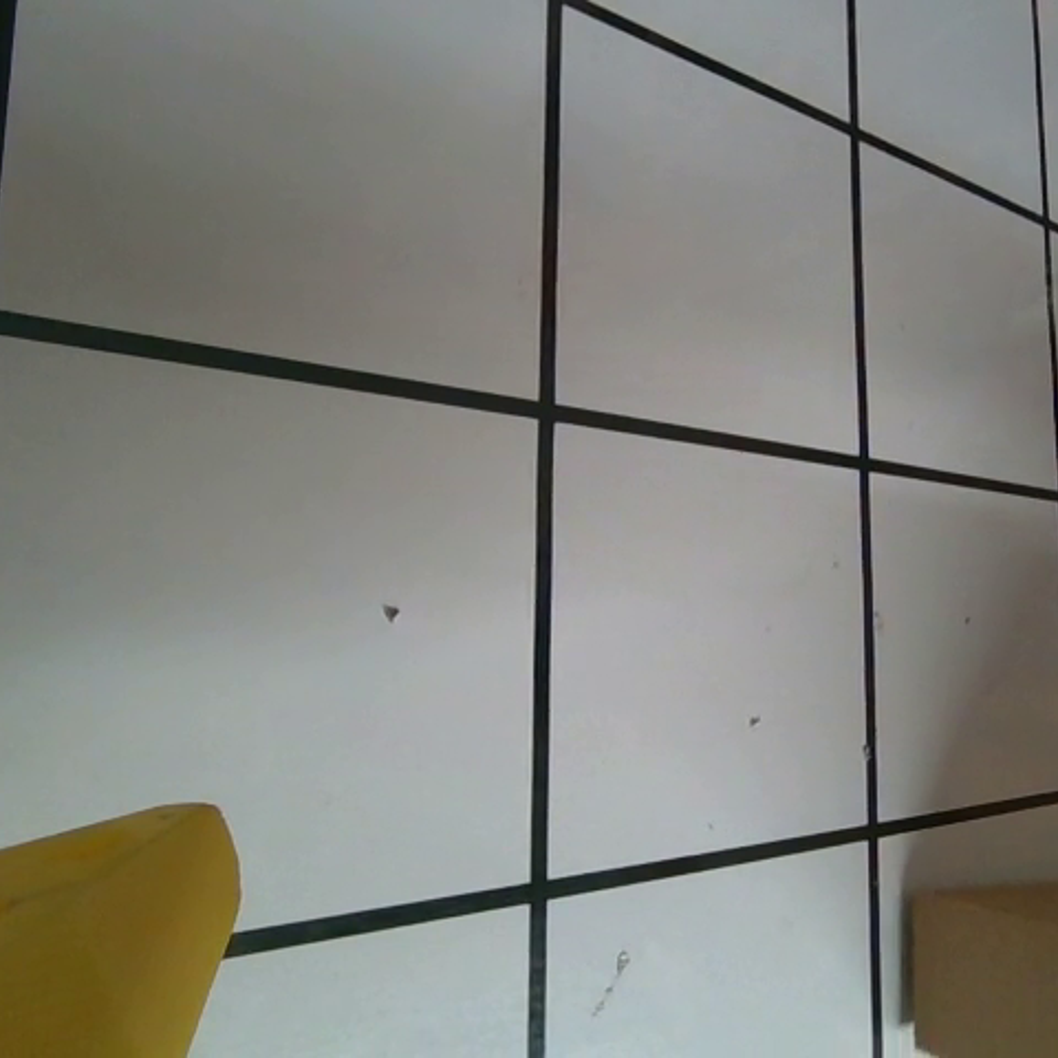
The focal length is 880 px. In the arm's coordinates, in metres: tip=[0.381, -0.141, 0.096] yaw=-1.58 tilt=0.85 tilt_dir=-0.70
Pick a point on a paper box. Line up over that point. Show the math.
Paper box: pixel (997, 964)
Where the gripper would land: (392, 774)
Error right in the picture: about 0.148 m
Error up in the picture: about -0.054 m
Picture right, in the arm's axes = (cos(yaw), sin(yaw)) = (cos(-1.58), sin(-1.58)) = (-0.009, -1.000)
Picture up, in the arm's axes = (-sin(yaw), cos(yaw)) = (1.000, -0.009)
Move = error right * picture right + error up * picture up = 0.148 * (-0.009, -1.000) + (-0.054) * (1.000, -0.009) = (-0.055, -0.148) m
Target = tip + move = (0.381, -0.141) + (-0.055, -0.148) = (0.326, -0.289) m
Length of the move = sqrt((-0.055)^2 + (-0.148)^2) = 0.158 m
Lined up already (within 0.02 m)? 0.158 >= 0.02, so no
